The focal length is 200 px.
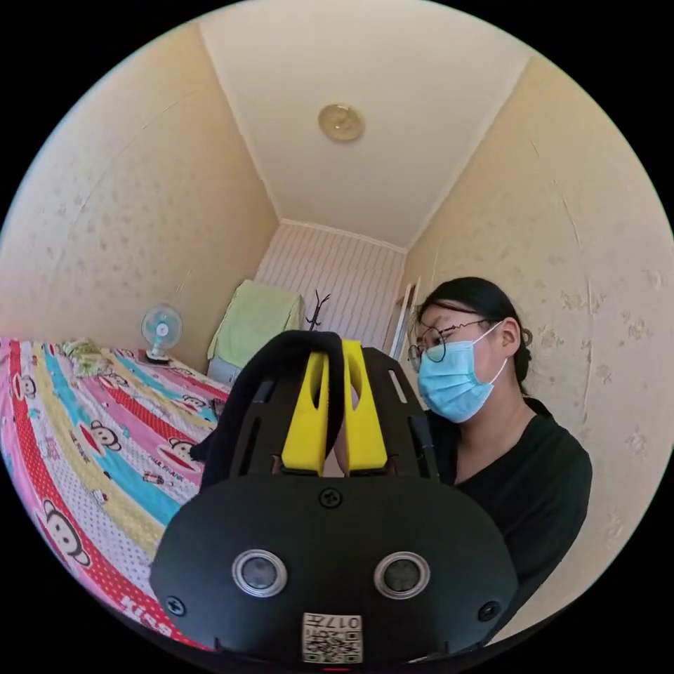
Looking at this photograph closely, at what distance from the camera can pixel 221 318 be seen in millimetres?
2426

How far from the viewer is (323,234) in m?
2.837

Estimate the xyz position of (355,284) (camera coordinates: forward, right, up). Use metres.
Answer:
(2.766, 0.218, 0.889)

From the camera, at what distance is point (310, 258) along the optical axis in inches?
110.46

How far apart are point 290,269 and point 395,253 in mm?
1639

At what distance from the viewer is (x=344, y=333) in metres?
2.706

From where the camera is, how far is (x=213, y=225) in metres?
1.681

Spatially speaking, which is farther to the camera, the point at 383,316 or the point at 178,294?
the point at 383,316

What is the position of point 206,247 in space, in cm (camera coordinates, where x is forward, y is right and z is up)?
(172.3, -148.7, 109.0)

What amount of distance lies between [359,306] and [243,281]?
5.735ft

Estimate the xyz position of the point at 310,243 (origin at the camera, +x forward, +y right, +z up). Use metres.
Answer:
(2.824, -0.466, 1.594)

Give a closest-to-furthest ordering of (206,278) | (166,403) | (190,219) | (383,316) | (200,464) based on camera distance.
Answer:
(200,464)
(166,403)
(190,219)
(206,278)
(383,316)

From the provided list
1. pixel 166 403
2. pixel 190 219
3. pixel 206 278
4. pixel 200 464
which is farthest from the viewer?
pixel 206 278

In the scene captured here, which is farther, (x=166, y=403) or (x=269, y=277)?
(x=269, y=277)

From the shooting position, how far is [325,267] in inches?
109.83

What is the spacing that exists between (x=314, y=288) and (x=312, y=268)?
13.02 inches

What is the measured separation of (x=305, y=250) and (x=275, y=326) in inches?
51.88

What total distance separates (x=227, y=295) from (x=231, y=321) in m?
0.365

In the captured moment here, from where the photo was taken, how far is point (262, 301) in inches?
98.15

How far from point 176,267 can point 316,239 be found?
2068 mm

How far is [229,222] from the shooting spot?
1.871m

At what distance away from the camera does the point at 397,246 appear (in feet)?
9.257
